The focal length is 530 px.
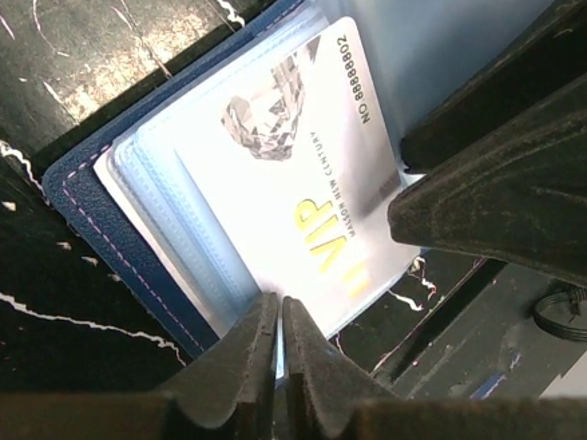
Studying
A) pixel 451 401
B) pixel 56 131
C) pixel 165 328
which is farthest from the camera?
pixel 165 328

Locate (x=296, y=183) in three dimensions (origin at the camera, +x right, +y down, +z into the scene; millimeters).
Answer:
(1, -9, 138)

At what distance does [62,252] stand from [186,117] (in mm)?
43

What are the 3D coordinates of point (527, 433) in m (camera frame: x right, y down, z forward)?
(0.015, 0.013, 0.032)

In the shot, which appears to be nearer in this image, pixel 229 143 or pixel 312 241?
pixel 229 143

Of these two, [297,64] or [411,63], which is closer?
[297,64]

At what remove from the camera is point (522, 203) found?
12.4 centimetres

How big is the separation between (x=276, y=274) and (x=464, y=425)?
114mm

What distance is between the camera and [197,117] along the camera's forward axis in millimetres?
117

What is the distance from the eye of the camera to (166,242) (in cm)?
12.6

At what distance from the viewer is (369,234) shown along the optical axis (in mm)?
161

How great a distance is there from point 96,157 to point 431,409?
0.099 metres

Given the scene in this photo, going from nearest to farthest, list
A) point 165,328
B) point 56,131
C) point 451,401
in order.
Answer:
point 451,401 < point 56,131 < point 165,328

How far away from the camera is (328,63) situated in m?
0.131

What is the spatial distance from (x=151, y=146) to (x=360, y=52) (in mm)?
59

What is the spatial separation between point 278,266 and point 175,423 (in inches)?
4.27

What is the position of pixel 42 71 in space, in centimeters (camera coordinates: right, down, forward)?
(-5.1, -3.0, 10.7)

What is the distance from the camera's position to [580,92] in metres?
0.102

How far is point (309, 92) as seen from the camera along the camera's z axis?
0.427 ft

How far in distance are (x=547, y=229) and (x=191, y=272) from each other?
88 mm

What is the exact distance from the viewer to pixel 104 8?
11.0cm

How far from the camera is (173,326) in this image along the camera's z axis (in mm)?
139

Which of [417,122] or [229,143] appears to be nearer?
[229,143]
